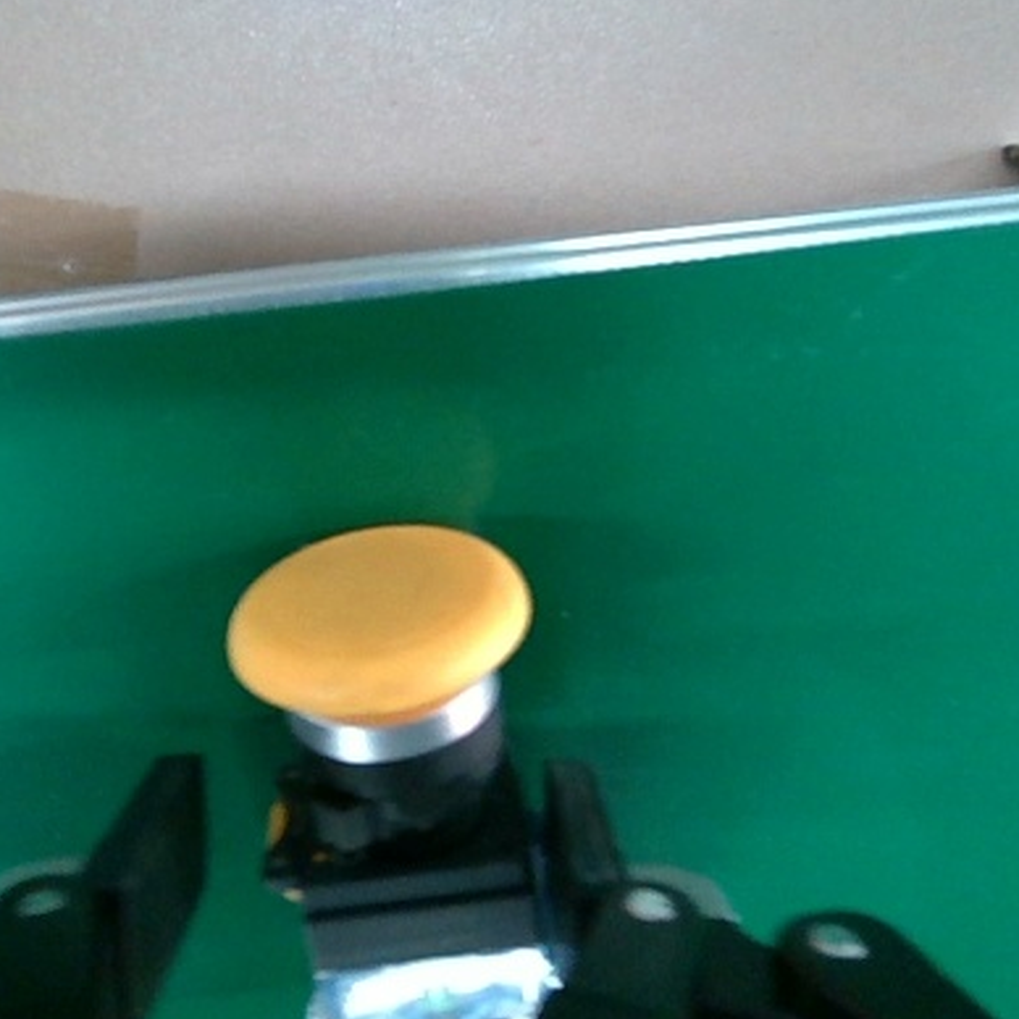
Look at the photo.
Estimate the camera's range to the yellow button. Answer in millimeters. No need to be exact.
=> 129 millimeters
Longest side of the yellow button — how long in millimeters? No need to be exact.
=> 39 millimeters
